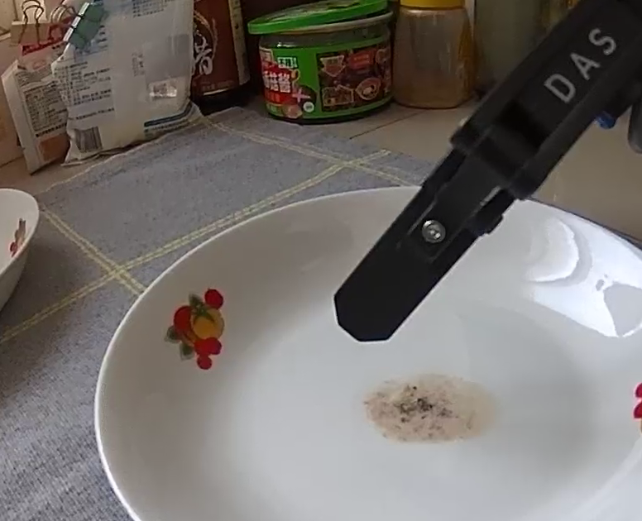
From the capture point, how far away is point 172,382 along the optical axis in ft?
0.623

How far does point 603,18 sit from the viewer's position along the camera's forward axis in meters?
0.114

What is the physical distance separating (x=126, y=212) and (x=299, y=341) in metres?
0.181

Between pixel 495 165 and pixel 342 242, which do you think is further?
pixel 342 242

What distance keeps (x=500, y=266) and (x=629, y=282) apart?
52mm

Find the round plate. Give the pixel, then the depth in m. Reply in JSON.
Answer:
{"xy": [406, 480], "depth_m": 0.161}

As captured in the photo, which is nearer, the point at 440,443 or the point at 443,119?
the point at 440,443

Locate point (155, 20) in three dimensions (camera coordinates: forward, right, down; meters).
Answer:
(0.430, -0.126, -0.184)

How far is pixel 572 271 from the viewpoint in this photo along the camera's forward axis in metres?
0.212

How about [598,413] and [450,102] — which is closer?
[598,413]

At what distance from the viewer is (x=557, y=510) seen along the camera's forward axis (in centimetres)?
14.0

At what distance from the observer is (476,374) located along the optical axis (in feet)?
0.634

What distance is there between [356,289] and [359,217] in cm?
9.5

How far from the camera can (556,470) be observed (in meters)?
0.156

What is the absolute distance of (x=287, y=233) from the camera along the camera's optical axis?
243 millimetres

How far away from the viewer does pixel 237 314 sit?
8.79 inches

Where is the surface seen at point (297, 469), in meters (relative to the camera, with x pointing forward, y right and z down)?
(0.169, -0.007, 0.059)

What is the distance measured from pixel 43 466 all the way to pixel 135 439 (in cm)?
5.6
